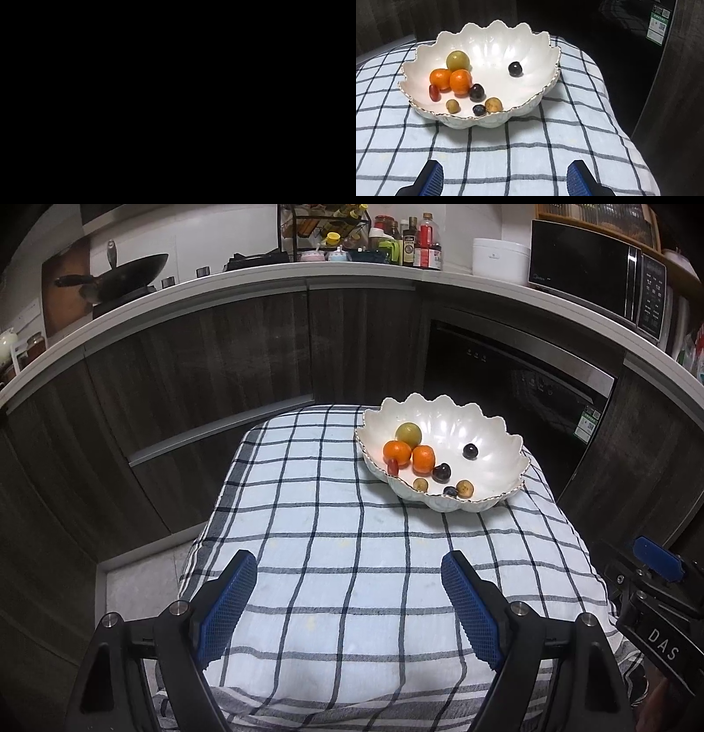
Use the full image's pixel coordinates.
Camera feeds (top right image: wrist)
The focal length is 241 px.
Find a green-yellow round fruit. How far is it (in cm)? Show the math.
Position in the image: (458, 61)
Edges: (445, 61), (469, 60)
Span in the image = sqrt((469 - 445)^2 + (61 - 60)^2) = 24 px
True span ≈ 4.6 cm
Distance = focal length * true span / span in the image = 241 * 4.6 / 24 = 46.2 cm
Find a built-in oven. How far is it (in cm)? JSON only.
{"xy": [595, 2], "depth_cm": 56.4}
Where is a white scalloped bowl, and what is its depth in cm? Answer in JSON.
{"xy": [501, 48], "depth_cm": 50.4}
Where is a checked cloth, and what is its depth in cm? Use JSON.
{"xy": [501, 162], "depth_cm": 32.8}
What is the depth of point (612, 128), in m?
0.34
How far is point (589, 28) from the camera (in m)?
0.63
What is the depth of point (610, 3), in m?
0.52
